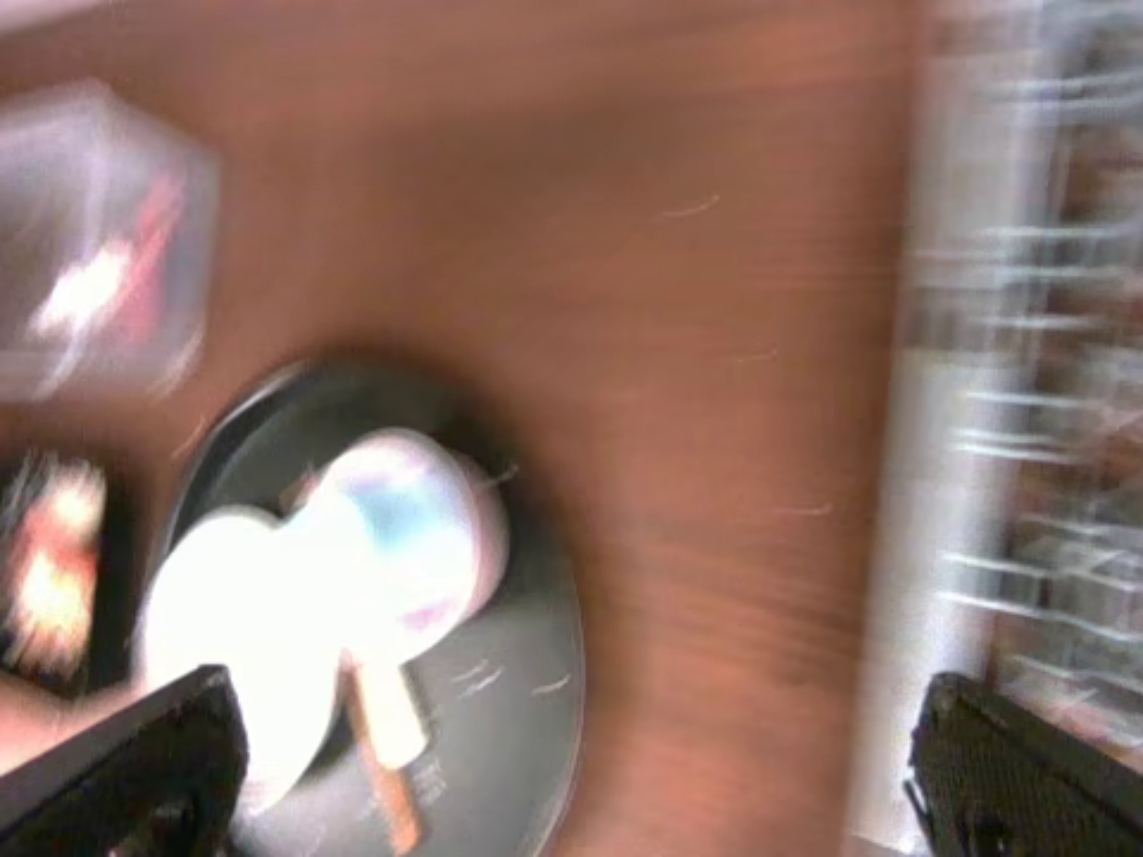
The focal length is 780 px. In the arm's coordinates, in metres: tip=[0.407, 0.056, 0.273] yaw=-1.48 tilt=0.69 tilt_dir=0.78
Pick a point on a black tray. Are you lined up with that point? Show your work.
Black tray: at (498, 682)
Spot straight below the gripper: (878, 554)
Offset right in the picture ~ -0.203 m
Offset up in the picture ~ -0.080 m
Picture right, in the arm's axes = (cos(yaw), sin(yaw)) = (cos(-1.48), sin(-1.48)) = (0.091, -0.996)
Picture up, in the arm's axes = (-sin(yaw), cos(yaw)) = (0.996, 0.091)
Move = offset right * picture right + offset up * picture up = -0.203 * (0.091, -0.996) + (-0.080) * (0.996, 0.091) = (-0.098, 0.195) m
Goal = tip + move = (0.407, 0.056) + (-0.098, 0.195) = (0.309, 0.251) m
Length of the move = sqrt((-0.098)**2 + 0.195**2) = 0.218 m
Lined up (within 0.02 m)? 0.218 >= 0.02, so no
